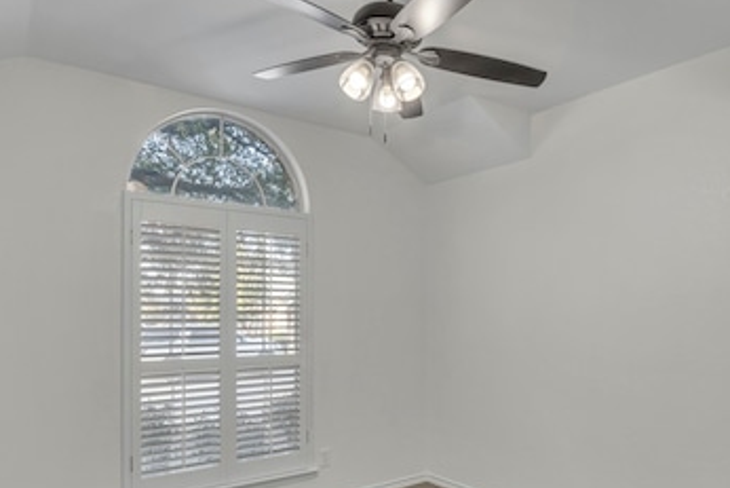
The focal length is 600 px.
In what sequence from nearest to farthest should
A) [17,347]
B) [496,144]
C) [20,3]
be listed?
[20,3], [17,347], [496,144]

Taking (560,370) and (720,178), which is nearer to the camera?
(720,178)

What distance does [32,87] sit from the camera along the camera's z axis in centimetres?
330

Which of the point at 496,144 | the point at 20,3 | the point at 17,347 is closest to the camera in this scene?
the point at 20,3

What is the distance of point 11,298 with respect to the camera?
3144 mm

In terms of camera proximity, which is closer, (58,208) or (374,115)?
(58,208)

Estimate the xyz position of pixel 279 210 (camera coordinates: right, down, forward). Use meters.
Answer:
(-0.53, -0.20, 4.01)

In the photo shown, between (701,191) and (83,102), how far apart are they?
323 cm

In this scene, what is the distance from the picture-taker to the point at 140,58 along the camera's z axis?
3.28m

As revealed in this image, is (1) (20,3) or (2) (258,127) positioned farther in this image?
(2) (258,127)

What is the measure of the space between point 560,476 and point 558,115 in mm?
2218

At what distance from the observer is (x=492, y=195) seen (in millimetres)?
4149

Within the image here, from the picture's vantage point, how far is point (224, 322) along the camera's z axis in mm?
3721

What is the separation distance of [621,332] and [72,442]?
3026 millimetres

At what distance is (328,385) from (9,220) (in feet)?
6.77

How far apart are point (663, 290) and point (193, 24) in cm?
261

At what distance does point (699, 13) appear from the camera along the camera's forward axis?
2.58 m

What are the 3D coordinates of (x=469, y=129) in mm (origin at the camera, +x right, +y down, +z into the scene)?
(673, -702, 3874)

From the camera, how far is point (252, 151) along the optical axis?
13.4 ft

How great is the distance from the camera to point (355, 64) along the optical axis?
7.79 feet

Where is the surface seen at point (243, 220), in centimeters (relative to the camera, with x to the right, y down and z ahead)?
(-73, -12, 384)

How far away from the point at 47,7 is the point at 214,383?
6.74 feet

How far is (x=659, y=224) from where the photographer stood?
10.2ft
